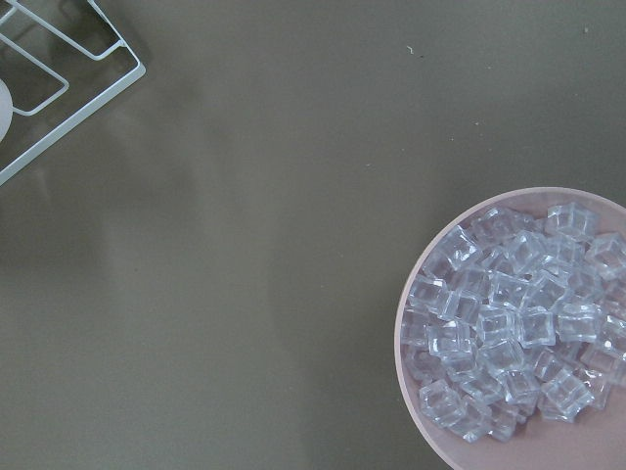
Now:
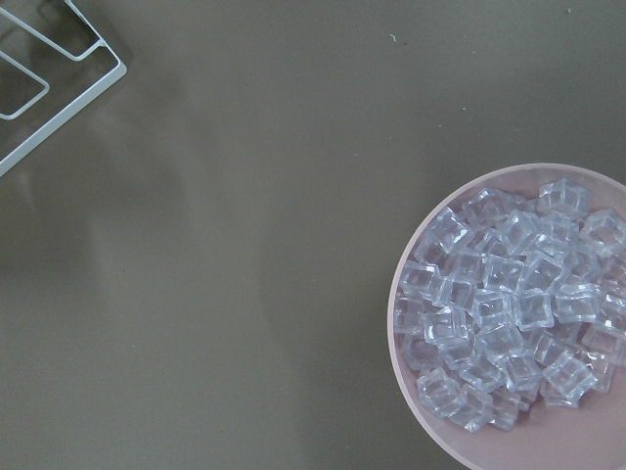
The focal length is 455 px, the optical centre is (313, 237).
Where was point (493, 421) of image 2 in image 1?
[491, 432]
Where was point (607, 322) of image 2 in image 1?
[607, 343]
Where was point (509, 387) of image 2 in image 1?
[508, 400]
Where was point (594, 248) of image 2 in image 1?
[598, 270]
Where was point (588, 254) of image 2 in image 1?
[592, 275]
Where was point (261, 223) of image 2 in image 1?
[272, 229]
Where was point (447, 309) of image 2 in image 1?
[452, 323]
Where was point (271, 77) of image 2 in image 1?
[288, 85]
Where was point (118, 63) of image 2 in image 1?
[138, 64]
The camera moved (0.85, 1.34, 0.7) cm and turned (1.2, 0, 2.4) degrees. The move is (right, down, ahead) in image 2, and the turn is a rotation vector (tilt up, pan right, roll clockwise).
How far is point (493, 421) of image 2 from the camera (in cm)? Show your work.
In image 1: (491, 432)
Lens distortion: small
With the camera's turn undone = (491, 432) rotated by (-1.2, 0, -2.4) degrees = (501, 436)
Shift in y = 436 - 421 = 15 px
Pixels from centre = 436 - 237 = 199 px
Depth = (focal length * move down - pixels from centre * move ahead) / shift = (455 * 1.34 - 199 * 0.7) / 15 = (609.7 - 139.3) / 15 = 470.4 / 15 = 31.4 cm
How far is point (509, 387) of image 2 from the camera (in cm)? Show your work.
In image 1: (508, 400)
Lens distortion: small
With the camera's turn undone = (508, 400) rotated by (-1.2, 0, -2.4) degrees = (516, 402)
Shift in y = 402 - 387 = 15 px
Pixels from centre = 402 - 237 = 165 px
Depth = (focal length * move down - pixels from centre * move ahead) / shift = (455 * 1.34 - 165 * 0.7) / 15 = (609.7 - 115.5) / 15 = 494.2 / 15 = 32.9 cm
